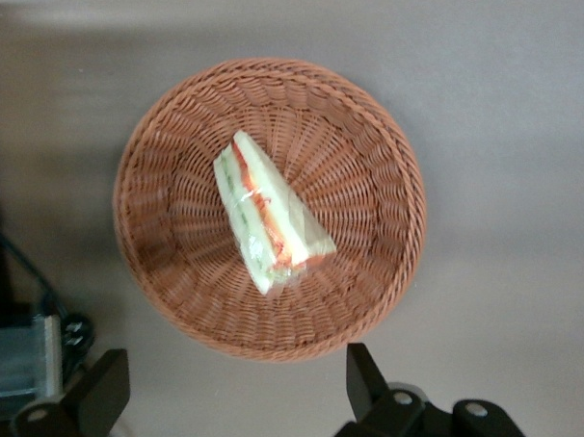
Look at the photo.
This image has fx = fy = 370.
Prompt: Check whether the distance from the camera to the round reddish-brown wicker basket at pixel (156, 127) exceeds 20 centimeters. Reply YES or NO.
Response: YES

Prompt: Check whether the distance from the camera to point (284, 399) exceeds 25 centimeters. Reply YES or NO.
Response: YES

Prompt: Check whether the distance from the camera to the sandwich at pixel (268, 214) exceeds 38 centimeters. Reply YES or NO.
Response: NO

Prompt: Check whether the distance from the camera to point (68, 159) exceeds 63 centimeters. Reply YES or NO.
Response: NO

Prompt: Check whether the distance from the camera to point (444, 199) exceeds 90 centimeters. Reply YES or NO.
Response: NO

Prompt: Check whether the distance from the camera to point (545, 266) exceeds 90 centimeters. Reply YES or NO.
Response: NO

